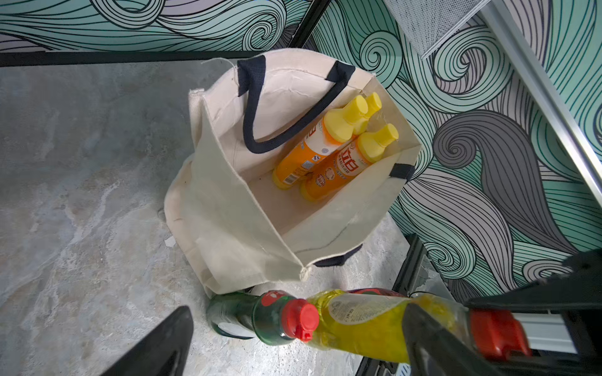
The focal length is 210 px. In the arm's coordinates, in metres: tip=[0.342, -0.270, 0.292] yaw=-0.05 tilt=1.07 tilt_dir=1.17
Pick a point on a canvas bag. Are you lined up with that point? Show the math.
Canvas bag: at (251, 235)
Going straight down, the gripper lands at: (194, 313)
Offset right in the picture ≈ -0.002 m
Offset up in the picture ≈ 0.050 m
Picture right, in the arm's axes = (cos(yaw), sin(yaw)) = (cos(-0.05), sin(-0.05)) = (0.999, -0.050)
Picture up, in the arm's axes = (-sin(yaw), cos(yaw)) = (0.050, 0.999)
Move = offset right × picture right + offset up × picture up = -0.002 × (0.999, -0.050) + 0.050 × (0.050, 0.999) = (0.001, 0.050) m
Goal = tip + move = (0.342, -0.270) + (0.001, 0.050) = (0.343, -0.220) m
Length of the move = √(0.001² + 0.050²) = 0.050 m
Lined up (within 0.02 m)? 0.050 ≥ 0.02, so no
